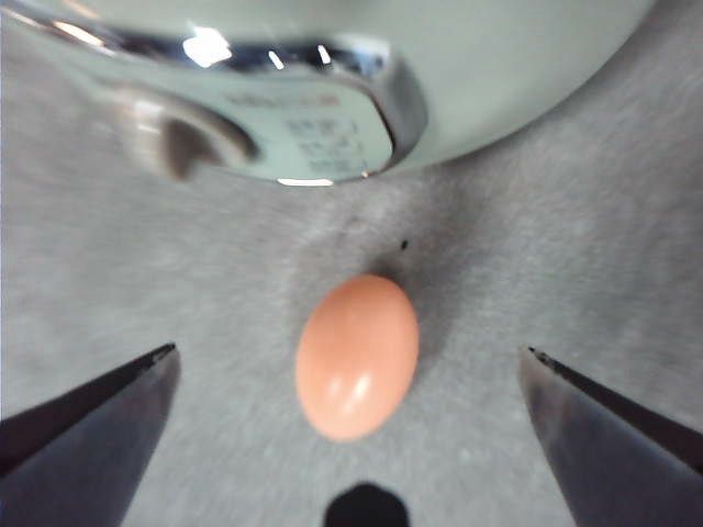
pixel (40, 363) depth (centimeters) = 22.4
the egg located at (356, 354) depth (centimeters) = 16.8
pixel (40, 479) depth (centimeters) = 7.8
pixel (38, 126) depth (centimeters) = 24.1
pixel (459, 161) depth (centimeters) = 20.6
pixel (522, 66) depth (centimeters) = 12.7
